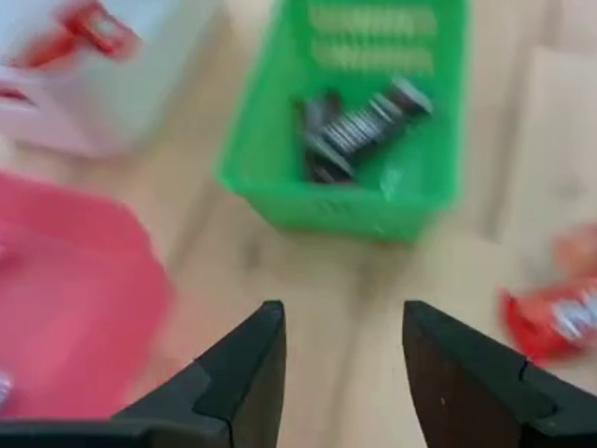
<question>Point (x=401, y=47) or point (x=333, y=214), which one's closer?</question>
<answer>That's point (x=333, y=214).</answer>
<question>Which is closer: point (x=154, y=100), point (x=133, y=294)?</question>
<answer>Closer: point (x=133, y=294)</answer>
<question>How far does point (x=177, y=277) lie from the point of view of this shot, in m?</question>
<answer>Somewhere near 0.271 metres.</answer>
